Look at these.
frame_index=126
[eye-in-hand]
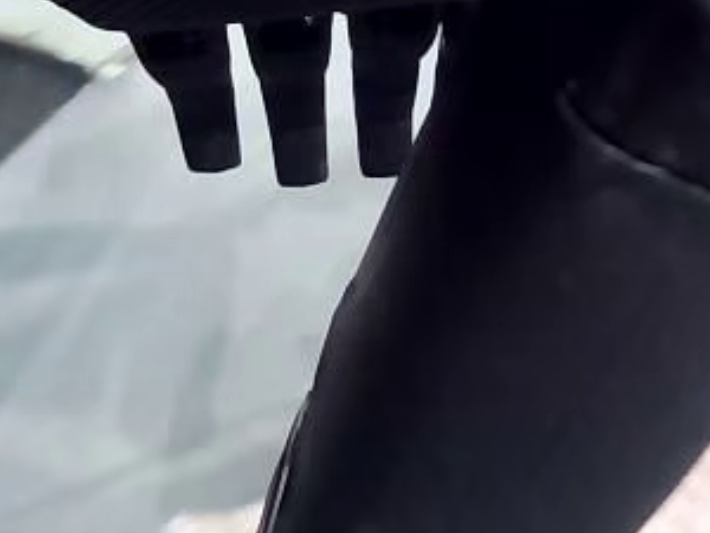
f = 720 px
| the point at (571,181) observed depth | 49 millimetres |
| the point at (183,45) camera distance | 126 millimetres |
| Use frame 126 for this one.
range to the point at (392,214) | 65 millimetres |
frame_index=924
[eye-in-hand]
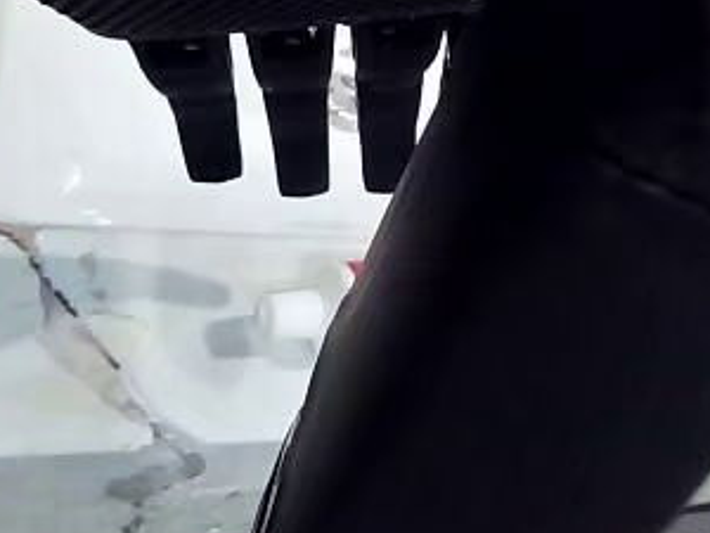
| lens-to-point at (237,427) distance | 230 millimetres |
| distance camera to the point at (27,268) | 233 millimetres |
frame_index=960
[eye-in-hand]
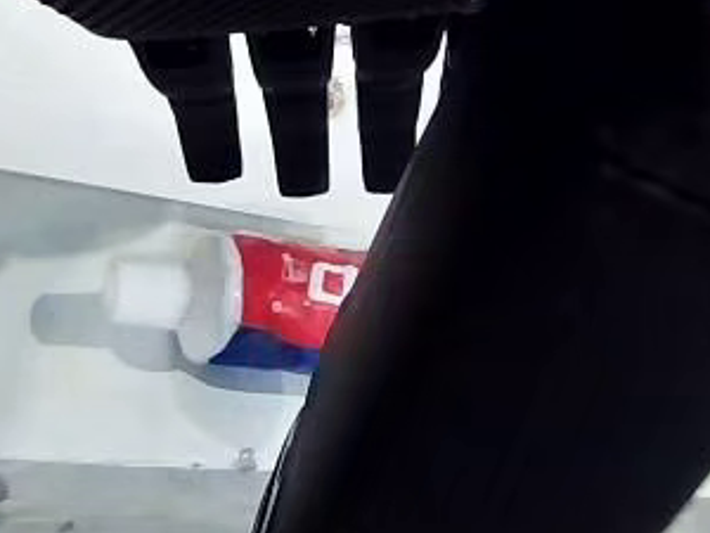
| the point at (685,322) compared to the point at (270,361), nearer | the point at (685,322) |
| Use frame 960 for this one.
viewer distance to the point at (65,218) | 201 millimetres |
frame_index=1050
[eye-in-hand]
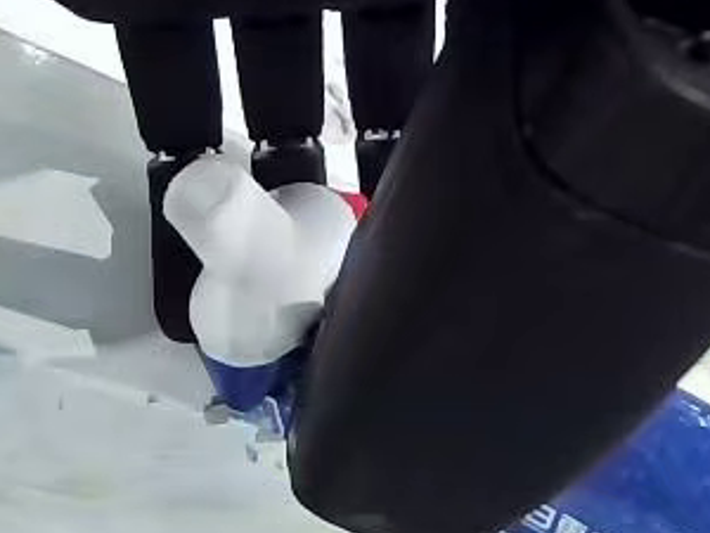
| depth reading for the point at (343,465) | 77 millimetres |
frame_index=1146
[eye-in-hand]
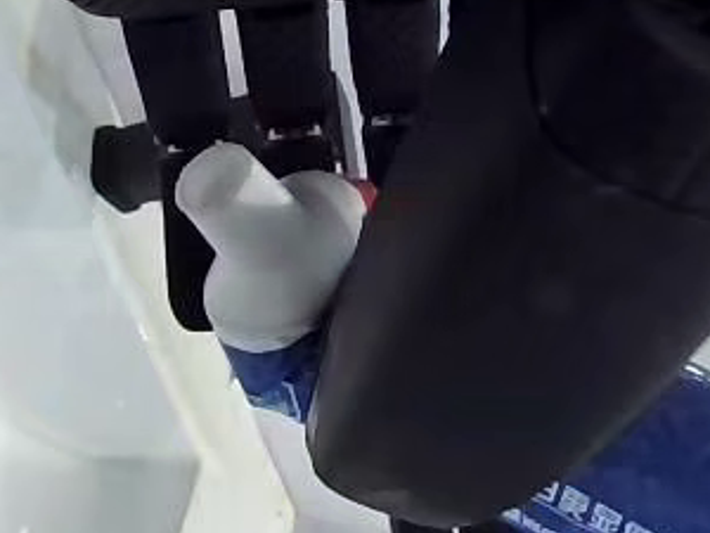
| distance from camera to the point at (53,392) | 493 millimetres |
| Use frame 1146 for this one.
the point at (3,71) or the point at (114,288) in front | the point at (3,71) |
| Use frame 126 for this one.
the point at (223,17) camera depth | 77 millimetres |
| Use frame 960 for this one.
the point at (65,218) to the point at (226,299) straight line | 53 millimetres |
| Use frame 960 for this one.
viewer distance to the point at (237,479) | 191 millimetres |
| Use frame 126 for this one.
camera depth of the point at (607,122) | 46 millimetres |
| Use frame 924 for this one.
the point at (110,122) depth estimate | 277 millimetres |
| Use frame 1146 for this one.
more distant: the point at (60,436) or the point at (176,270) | the point at (60,436) |
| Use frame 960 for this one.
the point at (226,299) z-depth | 193 millimetres |
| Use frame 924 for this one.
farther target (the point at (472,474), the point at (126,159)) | the point at (126,159) |
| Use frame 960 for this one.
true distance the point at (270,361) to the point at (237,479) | 32 millimetres |
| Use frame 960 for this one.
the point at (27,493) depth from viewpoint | 182 millimetres |
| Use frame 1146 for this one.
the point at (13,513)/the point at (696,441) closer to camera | the point at (696,441) |
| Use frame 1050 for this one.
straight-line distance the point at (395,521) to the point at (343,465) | 9 millimetres |
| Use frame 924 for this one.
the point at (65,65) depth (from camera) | 283 millimetres |
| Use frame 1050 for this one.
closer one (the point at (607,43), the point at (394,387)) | the point at (607,43) |
